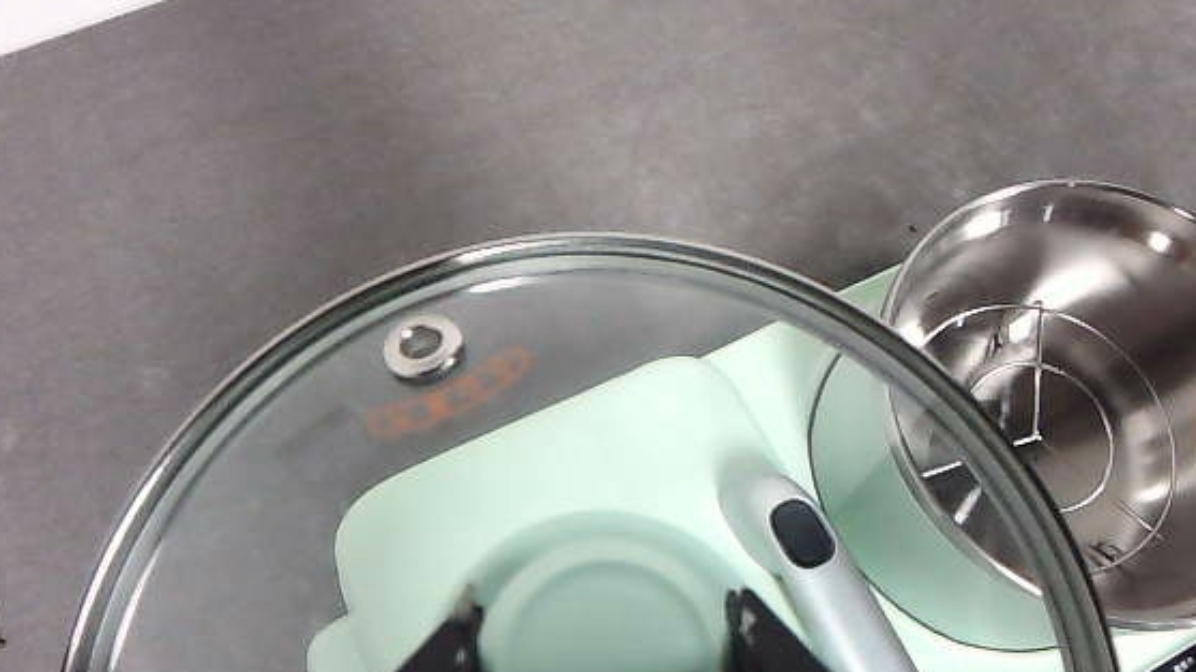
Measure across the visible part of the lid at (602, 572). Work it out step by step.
Actual span ≈ 15.0 cm
Endpoints: (97, 572), (1083, 572)
Span in the image = 1083 - 97 = 986 px
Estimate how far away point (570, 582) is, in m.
0.11
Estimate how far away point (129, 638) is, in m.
0.15
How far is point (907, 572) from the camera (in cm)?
35.1
